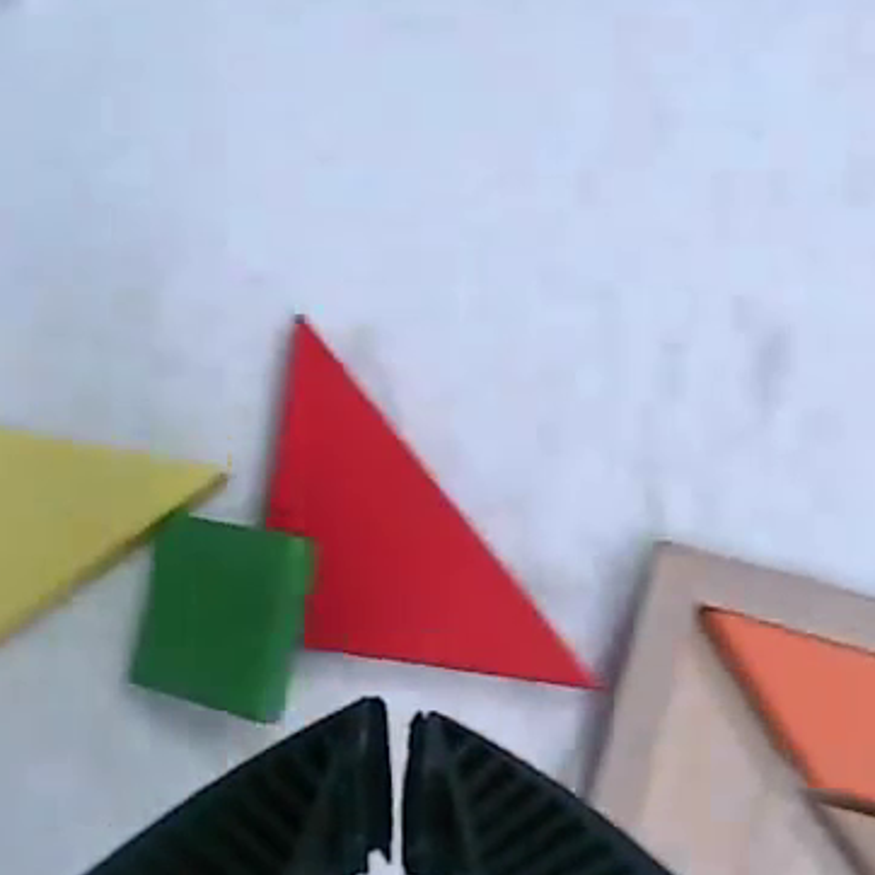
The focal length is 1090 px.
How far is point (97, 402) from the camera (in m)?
0.248
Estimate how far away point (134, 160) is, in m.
0.255
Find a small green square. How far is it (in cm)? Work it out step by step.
Location: (218, 639)
Opposite edges: (205, 703), (239, 528)
Size in the image = sqrt((239 - 205)^2 + (703 - 528)^2) = 178 px
True size: about 3.6 cm
Distance = focal length * true size / size in the image = 1090 * 3.6 / 178 = 22.0 cm
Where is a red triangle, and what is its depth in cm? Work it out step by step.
Location: (412, 590)
Opposite edges: (308, 613), (448, 501)
Size in the image = sqrt((448 - 308)^2 + (613 - 501)^2) = 179 px
True size: about 3.7 cm
Distance = focal length * true size / size in the image = 1090 * 3.7 / 179 = 22.5 cm
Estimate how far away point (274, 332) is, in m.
0.243
